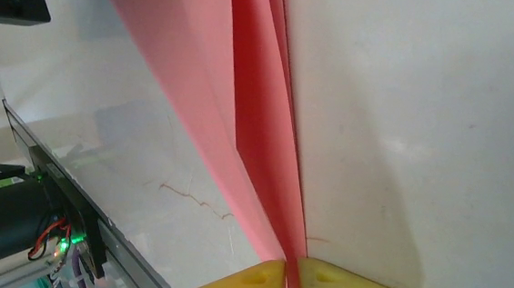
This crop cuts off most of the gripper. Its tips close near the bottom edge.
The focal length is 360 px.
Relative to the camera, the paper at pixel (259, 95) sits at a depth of 84 millimeters.
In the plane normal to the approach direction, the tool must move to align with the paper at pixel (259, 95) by 8 millimeters left and 46 millimeters up.
